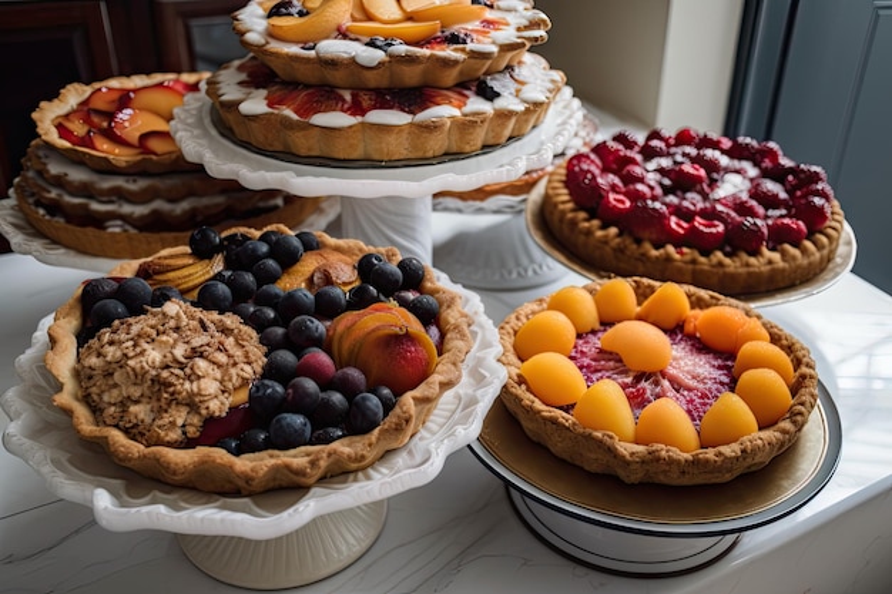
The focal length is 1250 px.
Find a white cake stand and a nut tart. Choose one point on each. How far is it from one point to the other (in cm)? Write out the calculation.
White cake stand: pixel (374, 184), depth ≈ 89.7 cm
Nut tart: pixel (245, 371), depth ≈ 75.7 cm
Difference across the image ≈ 14.4 cm
Depth difference = 89.7 − 75.7 = 14.0 cm
Distance = √(difference across the image² + depth difference²) = √(14.4² + 14.0²) = 20.1 cm
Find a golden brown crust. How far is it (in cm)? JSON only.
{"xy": [271, 460], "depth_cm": 70.8}
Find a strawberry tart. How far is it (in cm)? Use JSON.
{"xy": [381, 113], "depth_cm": 91.3}
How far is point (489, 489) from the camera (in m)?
0.915
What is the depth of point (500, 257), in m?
1.181
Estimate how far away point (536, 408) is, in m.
0.838
